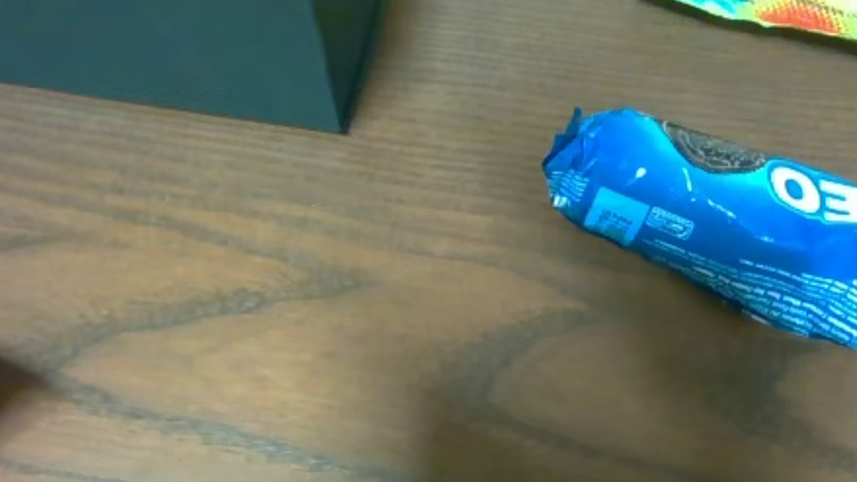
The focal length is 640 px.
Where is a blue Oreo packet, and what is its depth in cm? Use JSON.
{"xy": [818, 256], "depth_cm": 19.1}
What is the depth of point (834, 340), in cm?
21.0
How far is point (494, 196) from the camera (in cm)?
23.7
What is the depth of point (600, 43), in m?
0.267
